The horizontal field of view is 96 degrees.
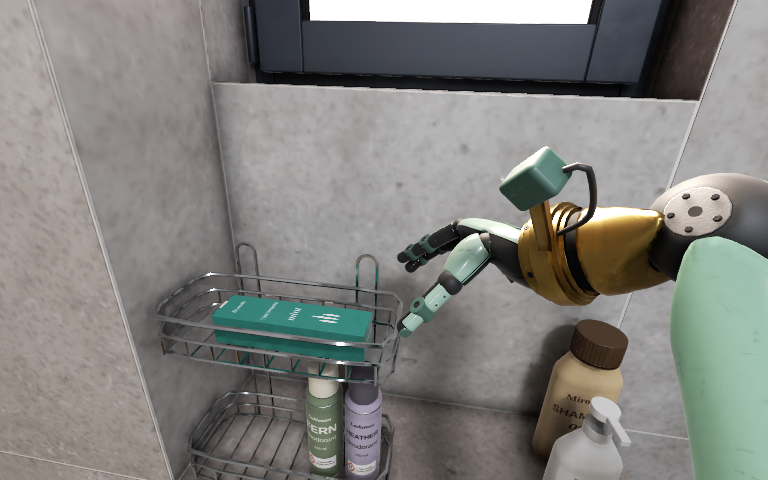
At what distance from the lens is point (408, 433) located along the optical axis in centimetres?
52.4

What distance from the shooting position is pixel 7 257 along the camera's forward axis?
0.34m

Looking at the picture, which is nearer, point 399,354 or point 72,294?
point 72,294

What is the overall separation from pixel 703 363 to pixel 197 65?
1.683 feet

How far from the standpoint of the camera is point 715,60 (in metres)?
0.35

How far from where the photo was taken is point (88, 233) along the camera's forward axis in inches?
12.27

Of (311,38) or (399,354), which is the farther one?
(399,354)

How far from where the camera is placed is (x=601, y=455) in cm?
37.6

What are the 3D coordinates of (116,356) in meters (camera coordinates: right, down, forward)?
(-0.283, 0.123, 0.367)

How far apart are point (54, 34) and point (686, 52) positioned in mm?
610

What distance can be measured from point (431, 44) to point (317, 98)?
0.17 metres

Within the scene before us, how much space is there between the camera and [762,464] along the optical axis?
0.11 meters

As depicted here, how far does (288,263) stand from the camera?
0.52 m

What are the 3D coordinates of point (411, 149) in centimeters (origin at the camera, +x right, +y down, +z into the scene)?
(3.4, -11.3, 43.4)

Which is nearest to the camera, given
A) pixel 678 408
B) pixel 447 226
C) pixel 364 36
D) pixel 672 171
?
pixel 447 226

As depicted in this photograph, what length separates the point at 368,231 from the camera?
48.4 centimetres

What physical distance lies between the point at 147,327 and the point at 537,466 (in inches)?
20.90

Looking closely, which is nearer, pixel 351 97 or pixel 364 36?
pixel 351 97

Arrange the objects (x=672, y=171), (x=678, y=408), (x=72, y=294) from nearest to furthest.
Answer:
(x=72, y=294) → (x=672, y=171) → (x=678, y=408)

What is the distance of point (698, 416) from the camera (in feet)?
0.44

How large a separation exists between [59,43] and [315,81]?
1.028 feet

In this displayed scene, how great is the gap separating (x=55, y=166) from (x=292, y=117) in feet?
0.78

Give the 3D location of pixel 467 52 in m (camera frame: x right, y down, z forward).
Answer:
(0.111, -0.250, 0.462)
